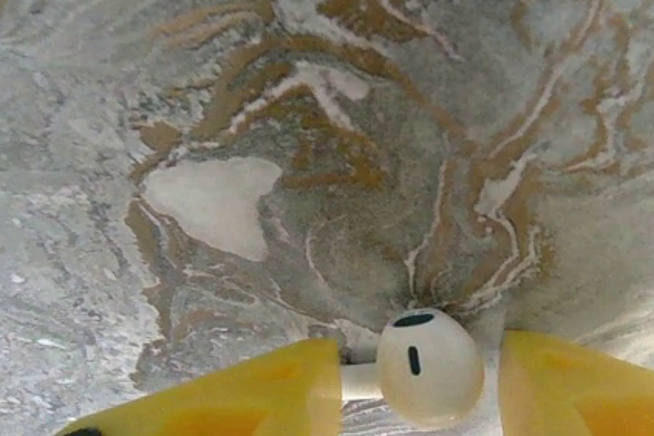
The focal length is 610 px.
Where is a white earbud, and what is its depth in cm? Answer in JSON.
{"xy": [427, 374], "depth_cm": 8.3}
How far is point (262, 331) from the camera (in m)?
0.101
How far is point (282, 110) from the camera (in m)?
0.068
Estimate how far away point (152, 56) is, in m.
0.065
